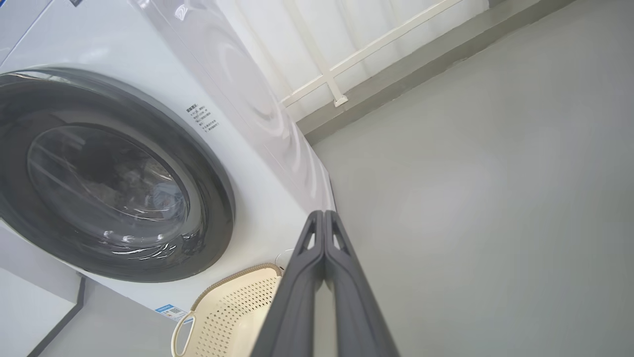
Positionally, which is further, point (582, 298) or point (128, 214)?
point (128, 214)

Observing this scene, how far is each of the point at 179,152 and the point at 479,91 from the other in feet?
3.296

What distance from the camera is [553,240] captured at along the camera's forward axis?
43.3 centimetres

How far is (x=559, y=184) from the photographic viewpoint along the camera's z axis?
0.495 metres

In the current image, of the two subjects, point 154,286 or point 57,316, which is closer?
point 154,286

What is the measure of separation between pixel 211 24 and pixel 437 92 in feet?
2.962

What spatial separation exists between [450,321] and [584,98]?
2.277 ft

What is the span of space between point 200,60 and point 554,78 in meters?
0.995

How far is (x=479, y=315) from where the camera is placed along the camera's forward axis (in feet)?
1.374

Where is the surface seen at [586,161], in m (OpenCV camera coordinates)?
(0.586, -0.077, 0.494)

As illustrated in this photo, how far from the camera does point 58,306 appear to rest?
1392 mm

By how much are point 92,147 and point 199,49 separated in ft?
0.882

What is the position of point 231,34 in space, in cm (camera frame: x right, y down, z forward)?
(-22.0, -43.1, 63.6)

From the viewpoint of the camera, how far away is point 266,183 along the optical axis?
1.590 feet

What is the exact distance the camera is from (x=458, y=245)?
0.525 meters

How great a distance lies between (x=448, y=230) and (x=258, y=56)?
1228 millimetres

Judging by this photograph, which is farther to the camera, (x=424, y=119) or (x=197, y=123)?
(x=424, y=119)

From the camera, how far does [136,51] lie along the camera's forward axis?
0.338m

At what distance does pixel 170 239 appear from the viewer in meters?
0.564

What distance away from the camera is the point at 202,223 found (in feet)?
1.656

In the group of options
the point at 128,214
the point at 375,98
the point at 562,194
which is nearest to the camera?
the point at 562,194

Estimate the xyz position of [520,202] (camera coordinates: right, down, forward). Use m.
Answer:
(0.448, 0.011, 0.515)

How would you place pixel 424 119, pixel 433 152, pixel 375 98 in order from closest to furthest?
pixel 433 152 < pixel 424 119 < pixel 375 98
